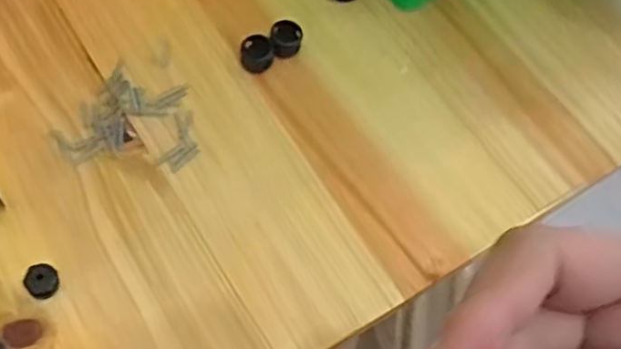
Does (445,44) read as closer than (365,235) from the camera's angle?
No

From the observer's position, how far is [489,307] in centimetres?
15.2

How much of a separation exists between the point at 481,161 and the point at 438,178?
24mm

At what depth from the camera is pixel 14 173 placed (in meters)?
0.314

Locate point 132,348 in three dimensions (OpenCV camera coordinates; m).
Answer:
(-0.073, 0.071, 0.286)

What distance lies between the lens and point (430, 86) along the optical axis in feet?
1.197

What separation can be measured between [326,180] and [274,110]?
44 millimetres

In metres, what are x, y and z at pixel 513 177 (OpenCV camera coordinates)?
(0.097, 0.001, 0.346)

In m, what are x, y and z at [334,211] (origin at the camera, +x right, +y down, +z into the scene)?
(0.011, 0.017, 0.327)

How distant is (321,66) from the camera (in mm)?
362

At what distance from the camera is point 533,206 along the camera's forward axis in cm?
33.8

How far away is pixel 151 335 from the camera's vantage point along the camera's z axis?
0.951ft

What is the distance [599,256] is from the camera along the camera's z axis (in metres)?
0.162

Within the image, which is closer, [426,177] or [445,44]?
[426,177]

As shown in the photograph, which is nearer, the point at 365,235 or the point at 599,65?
the point at 365,235

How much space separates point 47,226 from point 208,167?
0.076m

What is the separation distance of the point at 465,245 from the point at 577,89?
11.2 cm

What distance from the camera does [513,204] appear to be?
33.8 centimetres

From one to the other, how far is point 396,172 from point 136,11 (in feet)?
0.517

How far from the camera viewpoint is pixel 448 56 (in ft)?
1.228

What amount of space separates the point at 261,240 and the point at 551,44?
0.625ft
